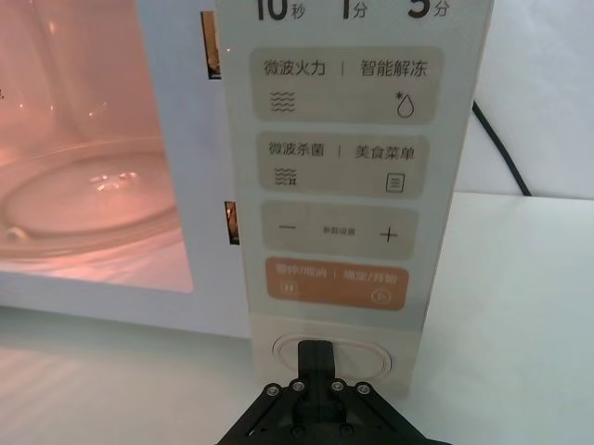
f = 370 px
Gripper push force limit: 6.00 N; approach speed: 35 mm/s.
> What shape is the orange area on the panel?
A rounded rectangle
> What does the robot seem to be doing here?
It seems to be pressing the button at the bottom of the microwave's panel.
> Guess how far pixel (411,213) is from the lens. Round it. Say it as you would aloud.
thirteen centimetres
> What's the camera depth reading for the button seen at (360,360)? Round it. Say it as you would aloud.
eighteen centimetres
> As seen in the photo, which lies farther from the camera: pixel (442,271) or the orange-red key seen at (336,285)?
pixel (442,271)
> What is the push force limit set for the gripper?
The push force limit is 6.00 N.
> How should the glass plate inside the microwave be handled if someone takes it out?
Gently, with a firm grip
